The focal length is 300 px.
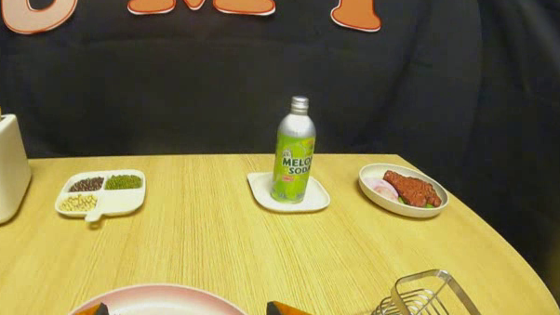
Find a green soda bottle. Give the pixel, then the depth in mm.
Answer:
(295, 151), 471 mm

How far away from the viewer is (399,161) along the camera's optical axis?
0.788 metres

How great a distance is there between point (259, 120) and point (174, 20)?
0.349 metres

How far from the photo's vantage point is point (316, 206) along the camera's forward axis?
19.81 inches

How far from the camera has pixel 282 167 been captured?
49.0cm

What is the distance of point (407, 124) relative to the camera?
89.9 centimetres

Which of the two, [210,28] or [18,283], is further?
[210,28]

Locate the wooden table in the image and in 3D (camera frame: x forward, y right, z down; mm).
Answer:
(199, 240), at (388, -106, 129)

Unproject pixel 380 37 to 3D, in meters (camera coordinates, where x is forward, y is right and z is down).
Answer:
(0.754, 0.301, -0.375)

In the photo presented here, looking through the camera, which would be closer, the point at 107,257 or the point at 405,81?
the point at 107,257

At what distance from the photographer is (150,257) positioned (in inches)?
13.19

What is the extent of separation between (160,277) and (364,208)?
0.364 metres

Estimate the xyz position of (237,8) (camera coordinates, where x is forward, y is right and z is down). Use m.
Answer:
(0.634, -0.069, -0.401)

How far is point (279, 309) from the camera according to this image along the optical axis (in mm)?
131

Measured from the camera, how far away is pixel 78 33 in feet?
1.837

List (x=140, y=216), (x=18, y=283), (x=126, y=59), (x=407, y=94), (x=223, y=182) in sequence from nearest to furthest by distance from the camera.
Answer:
(x=18, y=283) → (x=140, y=216) → (x=223, y=182) → (x=126, y=59) → (x=407, y=94)

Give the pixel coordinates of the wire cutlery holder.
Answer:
(426, 310)

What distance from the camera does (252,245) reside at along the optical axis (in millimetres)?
393

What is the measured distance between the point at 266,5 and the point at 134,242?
646mm

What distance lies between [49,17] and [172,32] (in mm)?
323
